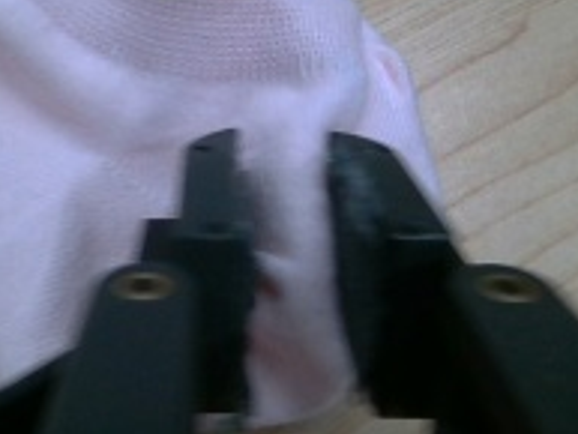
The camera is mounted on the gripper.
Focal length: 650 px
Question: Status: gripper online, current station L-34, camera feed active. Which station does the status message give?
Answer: L-34

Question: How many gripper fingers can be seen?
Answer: There are two gripper fingers.

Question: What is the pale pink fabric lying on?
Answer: The pale pink fabric is lying on a light wood-grain surface.

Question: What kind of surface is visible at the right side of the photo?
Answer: Light wood-grain surface

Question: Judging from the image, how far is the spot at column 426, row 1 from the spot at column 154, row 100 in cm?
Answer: A straight line from the spot at column 426, row 1 to the spot at column 154, row 100 would be 7.3 cm long.

